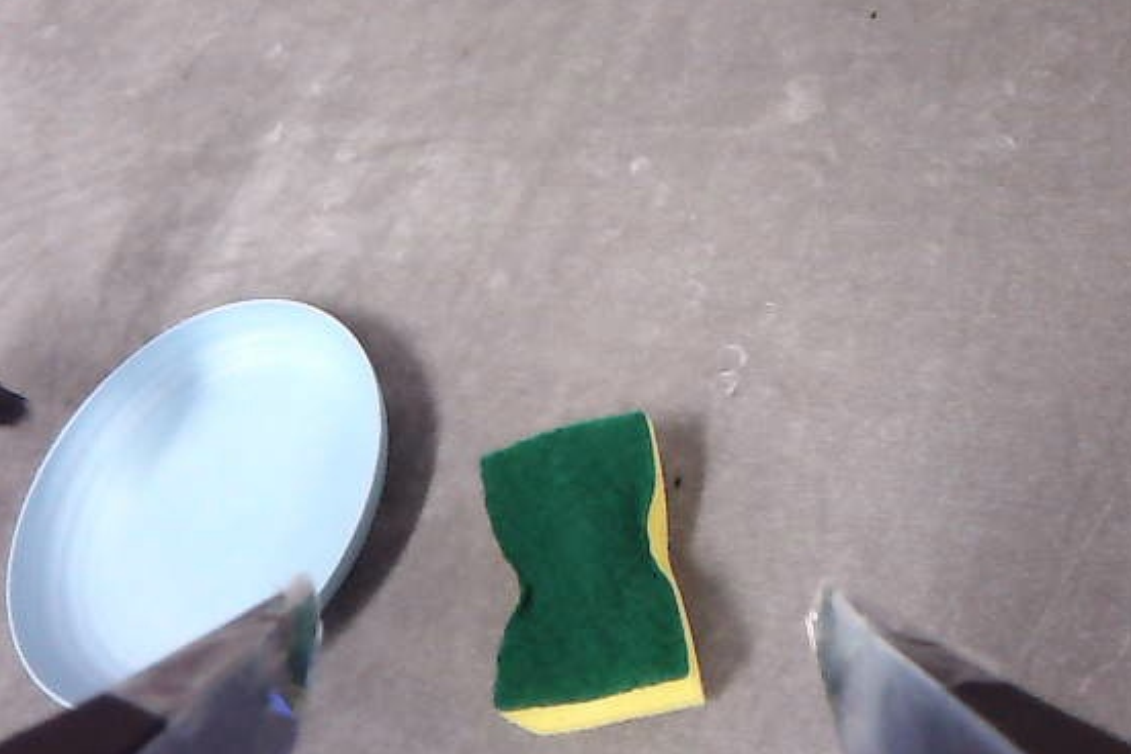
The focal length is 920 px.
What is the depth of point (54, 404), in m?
0.521
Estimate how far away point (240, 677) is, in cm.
10.4
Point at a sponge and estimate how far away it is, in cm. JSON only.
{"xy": [584, 568], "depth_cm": 30.7}
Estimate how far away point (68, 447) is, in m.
0.446
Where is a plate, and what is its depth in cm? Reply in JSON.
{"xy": [183, 492], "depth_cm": 43.5}
